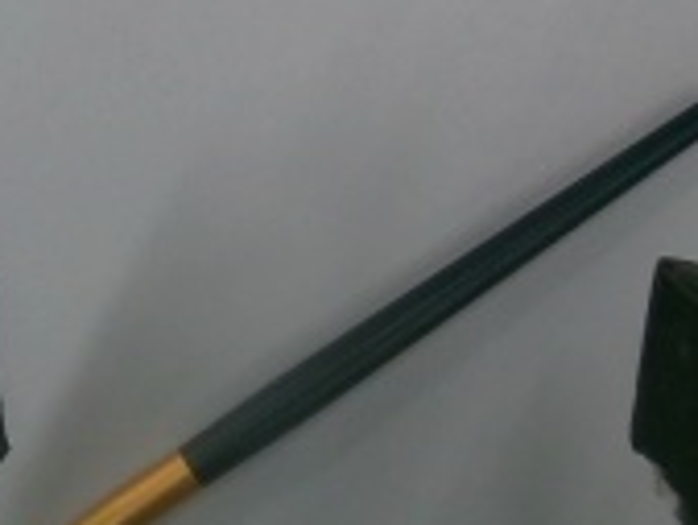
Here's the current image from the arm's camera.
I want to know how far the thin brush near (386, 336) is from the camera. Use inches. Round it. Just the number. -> 6
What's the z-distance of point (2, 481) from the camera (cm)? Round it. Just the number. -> 14
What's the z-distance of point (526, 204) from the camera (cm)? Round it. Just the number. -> 16
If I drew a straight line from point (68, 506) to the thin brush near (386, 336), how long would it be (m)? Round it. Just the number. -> 0.06
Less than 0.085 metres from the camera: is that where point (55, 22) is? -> No.
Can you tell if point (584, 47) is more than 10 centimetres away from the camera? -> Yes.
